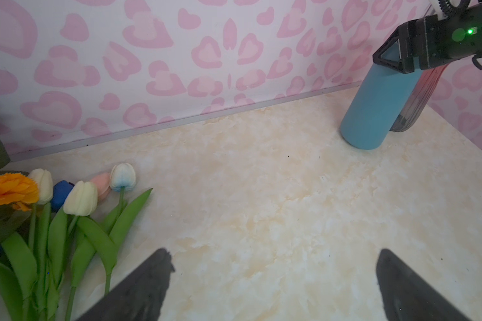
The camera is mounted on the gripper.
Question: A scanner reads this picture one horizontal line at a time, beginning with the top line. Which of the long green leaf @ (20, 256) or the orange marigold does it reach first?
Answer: The orange marigold.

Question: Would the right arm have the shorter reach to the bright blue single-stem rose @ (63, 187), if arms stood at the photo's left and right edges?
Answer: No.

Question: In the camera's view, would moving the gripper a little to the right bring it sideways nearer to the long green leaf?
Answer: No.

